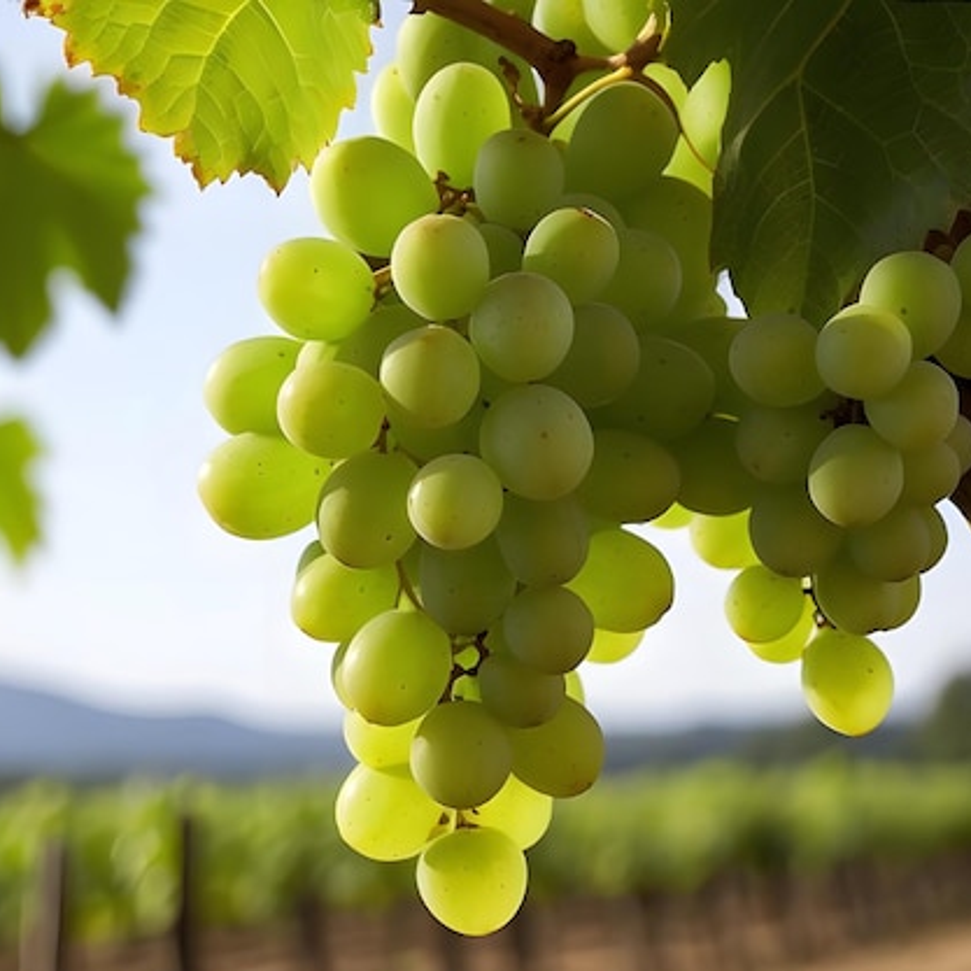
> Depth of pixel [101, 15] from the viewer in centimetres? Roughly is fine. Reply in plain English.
Measured from the camera, pixel [101, 15] is 33 cm away.
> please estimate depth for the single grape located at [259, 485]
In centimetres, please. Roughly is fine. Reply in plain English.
The depth of the single grape located at [259, 485] is 33 cm.
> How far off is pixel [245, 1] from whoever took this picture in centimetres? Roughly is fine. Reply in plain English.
The camera is separated from pixel [245, 1] by 34 cm.
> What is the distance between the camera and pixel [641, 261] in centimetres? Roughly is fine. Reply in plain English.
The scene depth at pixel [641, 261] is 33 cm.
